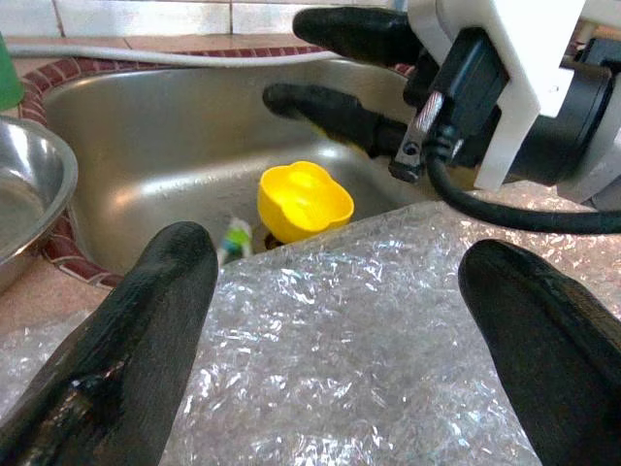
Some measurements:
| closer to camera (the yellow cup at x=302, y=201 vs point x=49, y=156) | point x=49, y=156 |
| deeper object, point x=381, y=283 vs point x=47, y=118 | point x=47, y=118 |
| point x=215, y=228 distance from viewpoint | 431 mm |
